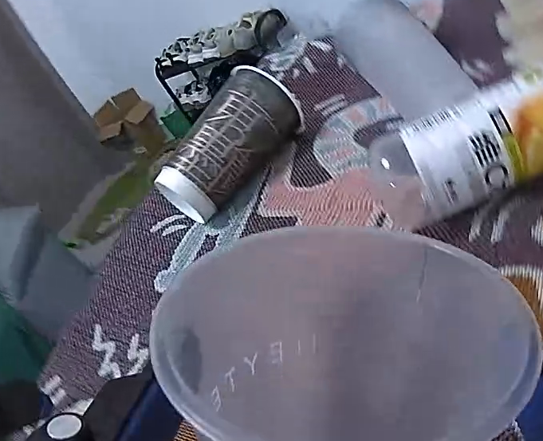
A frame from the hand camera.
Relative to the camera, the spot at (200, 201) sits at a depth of 16.7 inches.
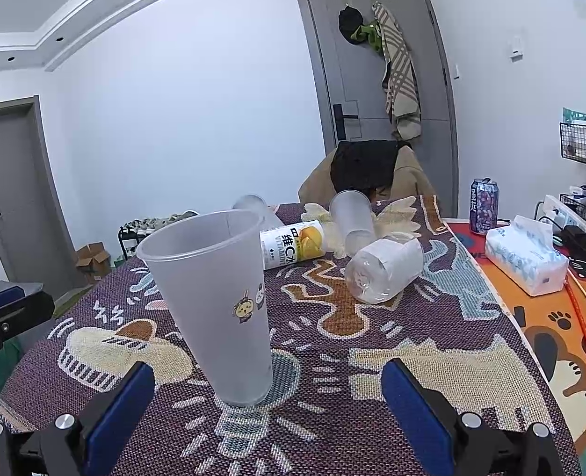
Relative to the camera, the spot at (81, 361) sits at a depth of 10.6 inches.
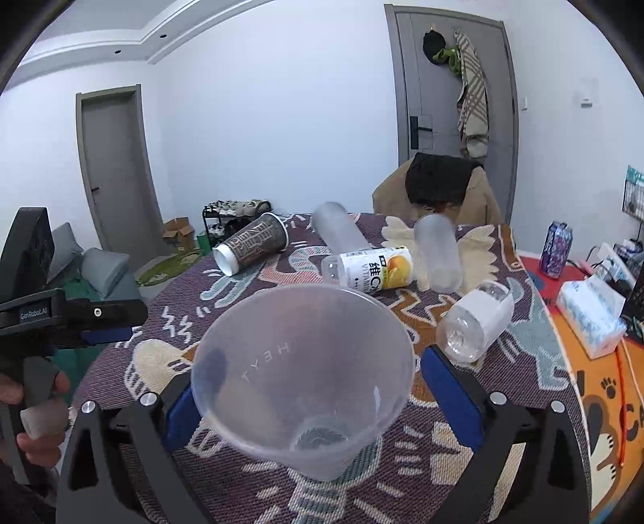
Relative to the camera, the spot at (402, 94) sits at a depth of 49.9 inches.
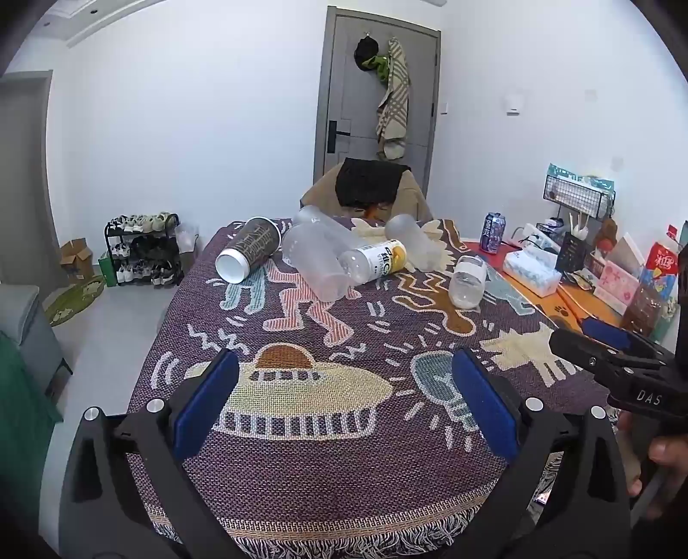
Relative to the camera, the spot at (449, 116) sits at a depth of 60.1 inches.
